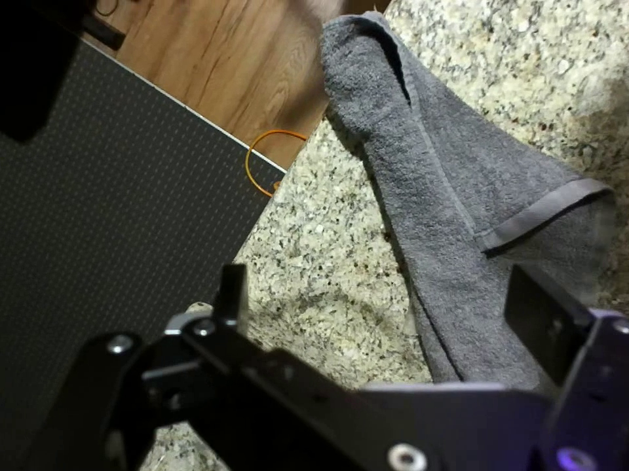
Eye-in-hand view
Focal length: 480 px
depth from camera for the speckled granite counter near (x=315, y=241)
0.56 meters or so.
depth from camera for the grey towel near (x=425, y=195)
0.46 meters or so.
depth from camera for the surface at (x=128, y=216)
1.52 meters or so.
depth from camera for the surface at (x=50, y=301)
1.63 meters or so.
